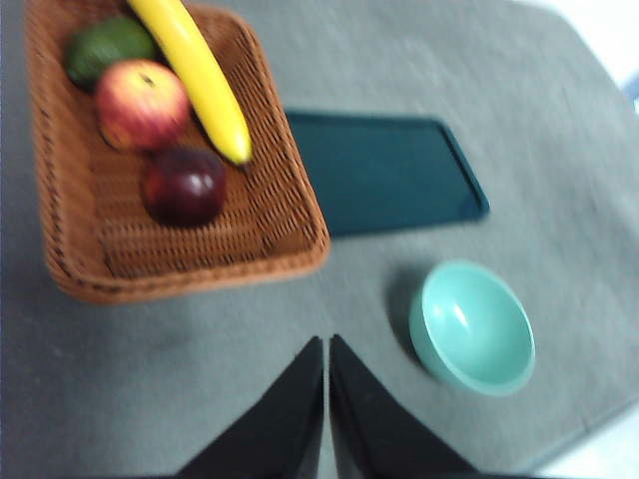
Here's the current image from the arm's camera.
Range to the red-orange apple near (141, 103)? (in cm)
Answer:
Approximately 34.4 cm
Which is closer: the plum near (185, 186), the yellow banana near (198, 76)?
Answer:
The plum
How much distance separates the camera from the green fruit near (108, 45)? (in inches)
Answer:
Approximately 14.7 in
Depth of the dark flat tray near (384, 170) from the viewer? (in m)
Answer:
Approximately 0.528 m
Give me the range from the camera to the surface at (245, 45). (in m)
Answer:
Approximately 0.450 m
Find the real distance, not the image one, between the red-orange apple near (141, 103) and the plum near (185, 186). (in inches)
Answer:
Approximately 2.9 in
